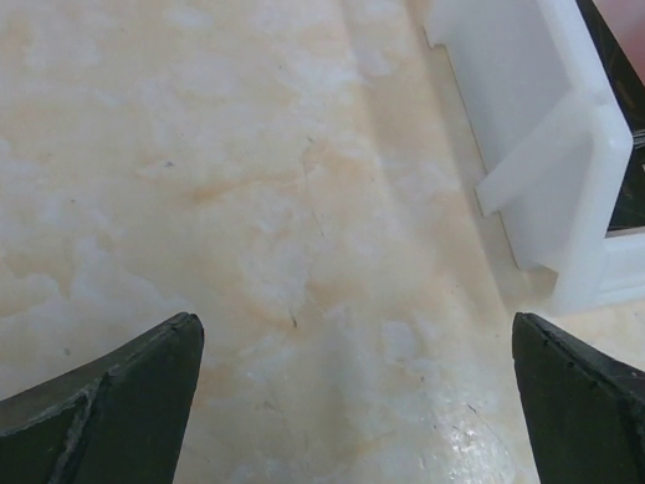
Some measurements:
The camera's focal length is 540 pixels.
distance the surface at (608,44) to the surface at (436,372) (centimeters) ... 18.5
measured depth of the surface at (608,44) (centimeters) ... 25.7
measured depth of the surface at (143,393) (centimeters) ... 11.1
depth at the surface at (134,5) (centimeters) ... 23.9
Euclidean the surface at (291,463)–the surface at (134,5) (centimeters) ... 19.9
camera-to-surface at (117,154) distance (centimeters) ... 21.0
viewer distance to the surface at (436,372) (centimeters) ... 20.1
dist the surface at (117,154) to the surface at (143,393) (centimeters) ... 12.5
